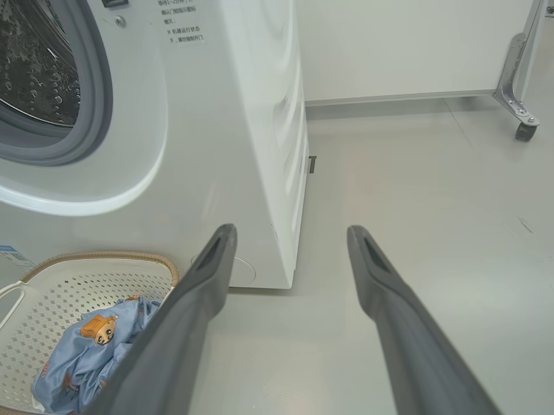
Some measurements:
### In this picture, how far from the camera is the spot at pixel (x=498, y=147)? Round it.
Approximately 73 cm.

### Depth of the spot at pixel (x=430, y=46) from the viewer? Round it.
Approximately 76 cm.

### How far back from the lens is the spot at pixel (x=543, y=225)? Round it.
Approximately 53 cm.

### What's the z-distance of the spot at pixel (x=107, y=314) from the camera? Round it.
Approximately 42 cm.

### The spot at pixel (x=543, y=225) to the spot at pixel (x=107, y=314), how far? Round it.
Approximately 80 cm.

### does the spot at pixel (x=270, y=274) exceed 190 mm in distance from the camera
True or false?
True.

